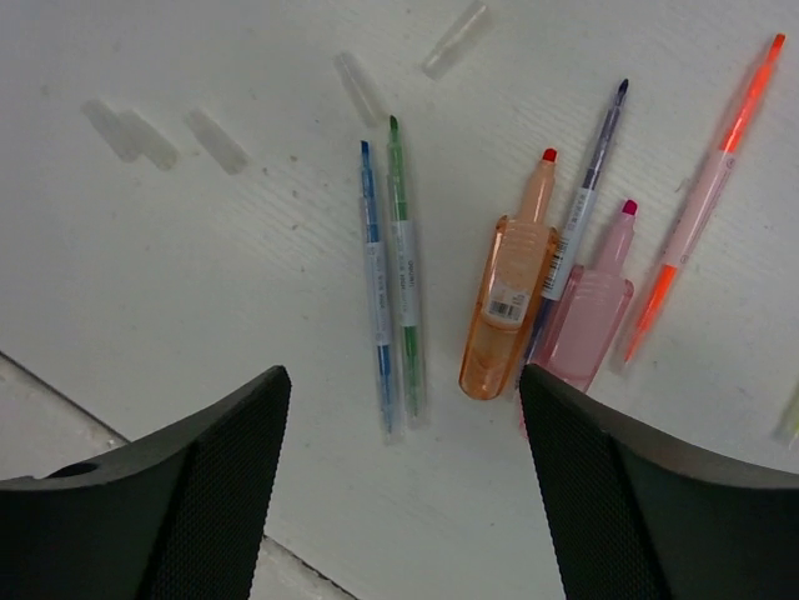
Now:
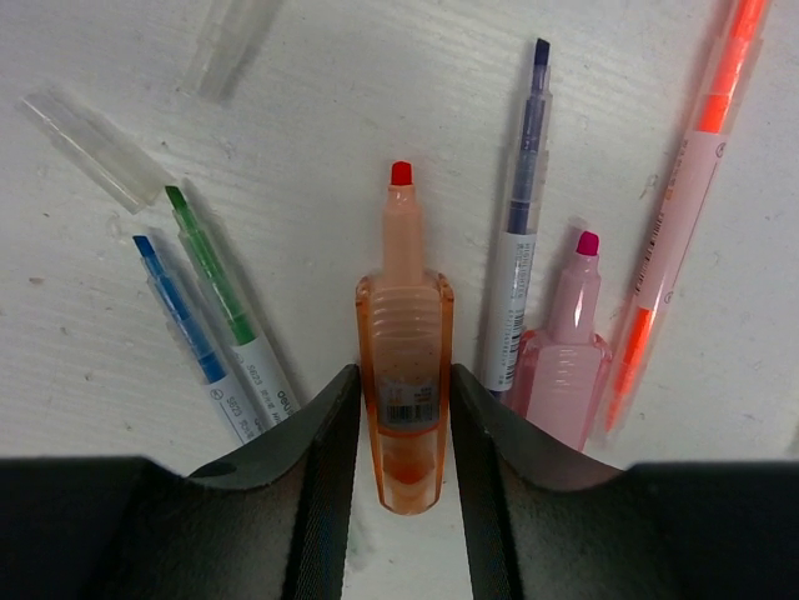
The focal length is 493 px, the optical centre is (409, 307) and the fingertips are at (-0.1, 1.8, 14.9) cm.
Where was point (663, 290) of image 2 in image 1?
[680, 252]
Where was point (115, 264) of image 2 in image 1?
[342, 158]
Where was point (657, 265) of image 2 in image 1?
[680, 236]
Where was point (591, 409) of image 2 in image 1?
[612, 328]
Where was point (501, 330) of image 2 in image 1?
[559, 253]
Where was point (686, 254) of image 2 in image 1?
[702, 234]
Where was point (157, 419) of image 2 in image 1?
[324, 265]
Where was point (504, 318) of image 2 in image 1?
[564, 245]
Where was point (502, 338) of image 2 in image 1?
[559, 259]
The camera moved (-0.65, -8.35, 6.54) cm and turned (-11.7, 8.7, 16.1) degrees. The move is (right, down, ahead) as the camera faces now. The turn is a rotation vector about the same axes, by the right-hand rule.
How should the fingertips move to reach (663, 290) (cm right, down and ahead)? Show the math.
In image 1: (680, 252)
Lens distortion: small
Corrected for the turn = (680, 252) rotated by (11.7, -8.7, -16.1) degrees = (564, 91)
Shift in y = 91 - 290 = -199 px
Pixels from centre = 91 - 307 = -216 px
Depth = (focal length * move down - pixels from centre * move ahead) / shift = (493 * (-8.35) - (-216) * 6.54) / (-199) = (-4116.55 - (-1412.64)) / (-199) = -2703.91 / (-199) = 13.6 cm
Right of the camera = (x - centre x) * depth / focal length = (663 - 409) * 13.6 / 493 = 7.0 cm
Down from the camera = (y - centre y) * depth / focal length = (290 - 307) * 13.6 / 493 = -0.5 cm
From the fingertips = (right, down, depth) - fingertips = (7.0, -0.5, 13.6) - (-0.1, 1.8, 14.9) = (7.1, -2.3, -1.3) cm
Would the fingertips close on that exact spot? no
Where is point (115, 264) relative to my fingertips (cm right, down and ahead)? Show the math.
In image 1: (342, 158)
Lens distortion: small
Corrected for the turn = (342, 158) rotated by (11.7, -8.7, -16.1) degrees = (195, 71)
Shift in y = 71 - 264 = -193 px
Pixels from centre = 71 - 307 = -236 px
Depth = (focal length * move down - pixels from centre * move ahead) / shift = (493 * (-8.35) - (-236) * 6.54) / (-193) = (-4116.55 - (-1543.44)) / (-193) = -2573.11 / (-193) = 13.3 cm
Right of the camera = (x - centre x) * depth / focal length = (115 - 409) * 13.3 / 493 = -7.9 cm
Down from the camera = (y - centre y) * depth / focal length = (264 - 307) * 13.3 / 493 = -1.2 cm
From the fingertips = (right, down, depth) - fingertips = (-7.9, -1.2, 13.3) - (-0.1, 1.8, 14.9) = (-7.8, -3.0, -1.6) cm
Would the fingertips close on that exact spot? no
